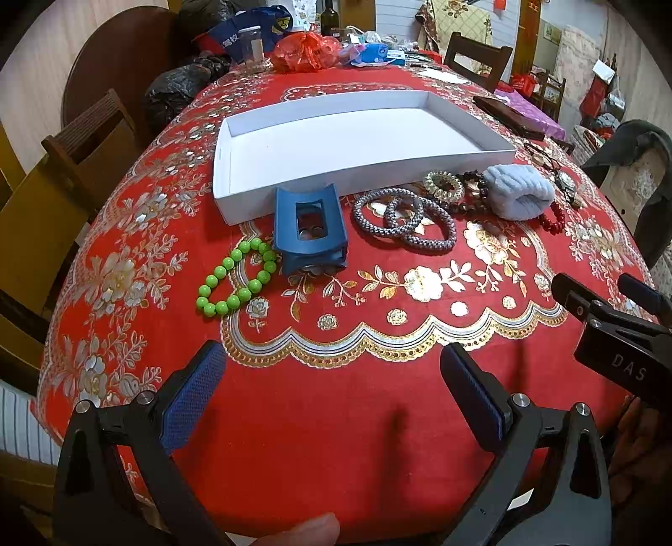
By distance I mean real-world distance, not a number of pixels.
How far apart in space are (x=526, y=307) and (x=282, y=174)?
25.5 cm

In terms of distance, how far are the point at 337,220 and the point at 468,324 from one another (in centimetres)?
11.4

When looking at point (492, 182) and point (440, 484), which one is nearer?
point (440, 484)

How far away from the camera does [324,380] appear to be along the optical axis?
0.14 meters

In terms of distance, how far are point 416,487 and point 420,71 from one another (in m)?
0.89

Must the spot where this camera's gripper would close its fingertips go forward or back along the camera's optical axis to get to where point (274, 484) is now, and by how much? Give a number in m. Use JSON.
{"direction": "back", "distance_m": 0.023}

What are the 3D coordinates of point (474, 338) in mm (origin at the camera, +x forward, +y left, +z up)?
(148, -93, -41)

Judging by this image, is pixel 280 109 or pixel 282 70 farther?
pixel 282 70

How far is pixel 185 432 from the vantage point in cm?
6.8

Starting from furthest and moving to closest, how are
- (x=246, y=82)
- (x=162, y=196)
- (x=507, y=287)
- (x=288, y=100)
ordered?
(x=246, y=82) → (x=288, y=100) → (x=162, y=196) → (x=507, y=287)

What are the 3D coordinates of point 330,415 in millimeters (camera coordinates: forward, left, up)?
(130, 1, -79)

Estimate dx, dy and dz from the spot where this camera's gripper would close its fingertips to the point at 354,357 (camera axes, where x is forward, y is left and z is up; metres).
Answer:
(0.018, -0.014, -0.014)

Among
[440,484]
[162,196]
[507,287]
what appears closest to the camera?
[440,484]

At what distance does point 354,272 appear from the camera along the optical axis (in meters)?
0.18

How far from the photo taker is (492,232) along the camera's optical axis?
0.20m

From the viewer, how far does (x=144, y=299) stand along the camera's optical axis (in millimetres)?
178

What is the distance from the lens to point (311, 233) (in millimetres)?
204

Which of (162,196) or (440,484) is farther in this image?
(162,196)

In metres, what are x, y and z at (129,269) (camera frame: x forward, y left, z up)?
(0.198, 0.201, 0.006)

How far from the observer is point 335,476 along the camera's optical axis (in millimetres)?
110

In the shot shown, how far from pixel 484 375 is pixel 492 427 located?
23 millimetres

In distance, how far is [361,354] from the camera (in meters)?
0.15

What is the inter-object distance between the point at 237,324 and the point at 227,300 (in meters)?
0.02

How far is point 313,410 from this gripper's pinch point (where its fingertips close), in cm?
4.3

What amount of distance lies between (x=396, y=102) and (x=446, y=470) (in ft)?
1.51

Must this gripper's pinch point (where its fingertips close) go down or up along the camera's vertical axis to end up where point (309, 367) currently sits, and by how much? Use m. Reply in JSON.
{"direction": "down", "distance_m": 0.020}

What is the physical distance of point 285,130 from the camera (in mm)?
314
